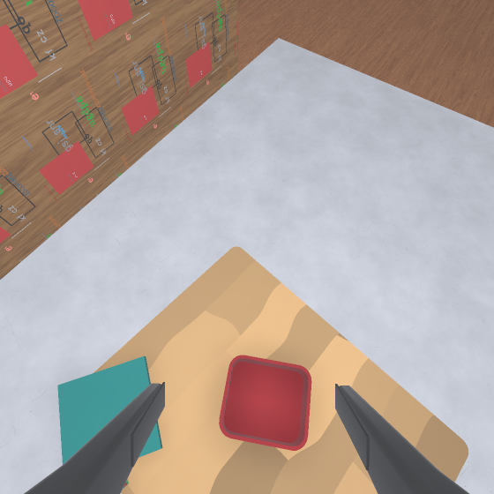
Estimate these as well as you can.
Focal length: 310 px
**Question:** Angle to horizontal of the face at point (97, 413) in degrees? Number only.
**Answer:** 0

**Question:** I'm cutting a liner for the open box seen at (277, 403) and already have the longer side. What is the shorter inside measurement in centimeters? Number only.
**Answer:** 7.6

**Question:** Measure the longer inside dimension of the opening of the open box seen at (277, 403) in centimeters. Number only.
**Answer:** 8.8

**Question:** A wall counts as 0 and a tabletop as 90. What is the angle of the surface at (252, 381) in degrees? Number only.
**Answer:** 90

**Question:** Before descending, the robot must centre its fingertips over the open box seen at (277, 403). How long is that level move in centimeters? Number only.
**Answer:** 2.5

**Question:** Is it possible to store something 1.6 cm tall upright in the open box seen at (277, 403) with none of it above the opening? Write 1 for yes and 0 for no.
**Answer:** 1

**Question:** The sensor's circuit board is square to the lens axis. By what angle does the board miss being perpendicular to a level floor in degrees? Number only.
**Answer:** 63

